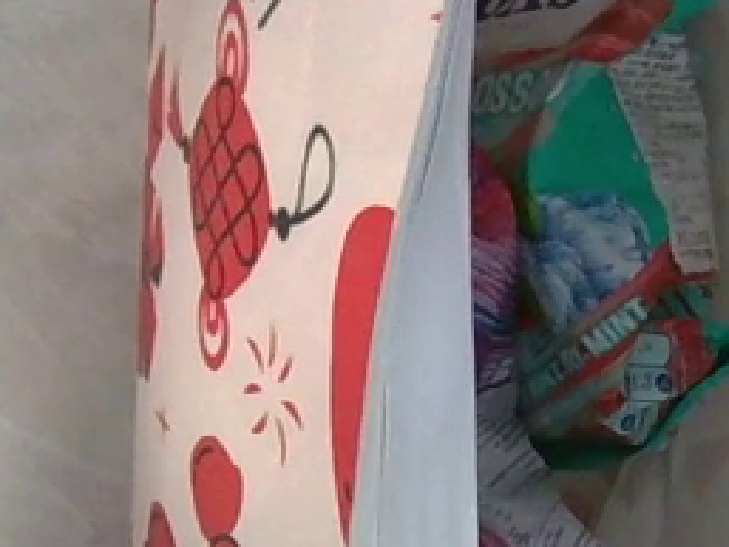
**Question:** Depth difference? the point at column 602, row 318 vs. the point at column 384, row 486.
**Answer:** 16.2 cm

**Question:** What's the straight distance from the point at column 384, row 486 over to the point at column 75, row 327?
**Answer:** 23.1 cm

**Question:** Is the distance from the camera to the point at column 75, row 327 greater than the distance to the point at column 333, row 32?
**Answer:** yes

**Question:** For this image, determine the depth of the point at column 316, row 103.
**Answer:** 12.0 cm

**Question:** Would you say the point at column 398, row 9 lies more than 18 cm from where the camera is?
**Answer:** no

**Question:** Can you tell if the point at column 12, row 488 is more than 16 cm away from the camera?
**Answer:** yes

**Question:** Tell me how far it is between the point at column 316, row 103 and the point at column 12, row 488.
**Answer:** 21.7 cm

